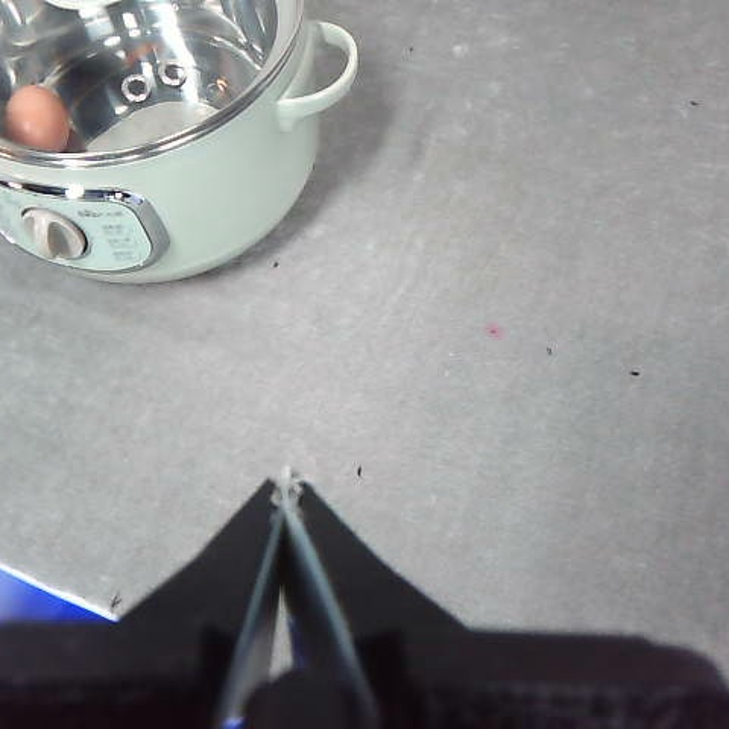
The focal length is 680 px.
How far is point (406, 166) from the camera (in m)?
0.522
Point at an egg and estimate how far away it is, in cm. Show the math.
Pixel: (38, 114)
Endpoints: (5, 118), (69, 118)
Apparent size = 69 - 5 = 64 px
Physical size ≈ 4.1 cm
Distance from the camera = focal length * physical size / apparent size = 680 * 4.1 / 64 = 43.6 cm
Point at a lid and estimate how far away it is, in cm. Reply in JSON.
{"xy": [122, 59], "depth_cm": 50.2}
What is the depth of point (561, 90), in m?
0.543
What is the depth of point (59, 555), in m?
0.411
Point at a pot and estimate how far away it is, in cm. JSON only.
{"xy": [190, 183], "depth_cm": 39.3}
